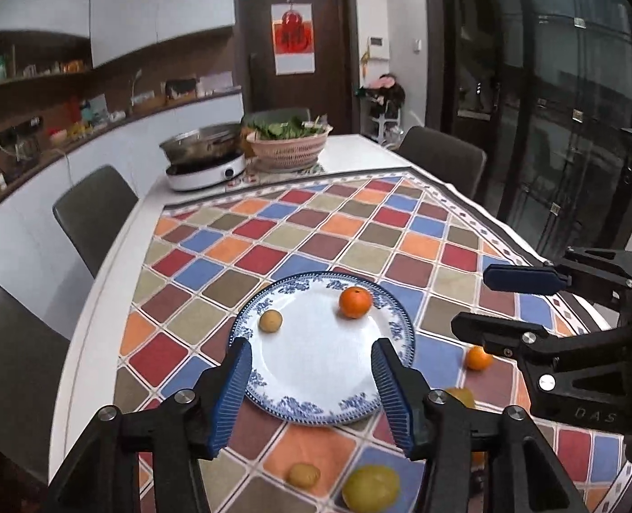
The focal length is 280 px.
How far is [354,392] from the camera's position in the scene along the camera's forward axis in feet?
0.838

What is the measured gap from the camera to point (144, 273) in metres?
0.438

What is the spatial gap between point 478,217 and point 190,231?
25.13 inches

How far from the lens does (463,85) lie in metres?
1.995

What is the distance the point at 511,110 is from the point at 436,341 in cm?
154.5

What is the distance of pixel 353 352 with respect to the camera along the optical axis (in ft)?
0.990

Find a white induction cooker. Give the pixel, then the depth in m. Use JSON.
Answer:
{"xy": [206, 173], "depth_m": 0.688}

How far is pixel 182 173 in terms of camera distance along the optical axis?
697 millimetres

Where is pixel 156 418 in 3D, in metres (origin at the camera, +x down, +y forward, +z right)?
(0.049, 0.064, -0.049)

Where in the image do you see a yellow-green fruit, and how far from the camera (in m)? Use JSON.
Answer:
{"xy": [371, 489], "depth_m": 0.151}

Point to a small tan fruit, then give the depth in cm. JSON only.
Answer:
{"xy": [270, 320], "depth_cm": 32.0}

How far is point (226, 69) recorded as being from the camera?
5.400 feet

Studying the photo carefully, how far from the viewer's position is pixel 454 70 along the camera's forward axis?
1434 mm

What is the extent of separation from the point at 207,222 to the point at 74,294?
0.838m

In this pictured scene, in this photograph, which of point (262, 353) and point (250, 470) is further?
point (262, 353)

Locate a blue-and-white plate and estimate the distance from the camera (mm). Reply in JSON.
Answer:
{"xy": [315, 373], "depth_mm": 281}

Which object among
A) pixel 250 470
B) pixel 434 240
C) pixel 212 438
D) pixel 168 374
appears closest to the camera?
pixel 212 438

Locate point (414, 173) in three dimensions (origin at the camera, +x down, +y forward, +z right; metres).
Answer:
(-0.247, 0.762, 0.291)

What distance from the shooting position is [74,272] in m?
0.847

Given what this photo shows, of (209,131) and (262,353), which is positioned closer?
(262,353)

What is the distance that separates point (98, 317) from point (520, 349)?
524mm
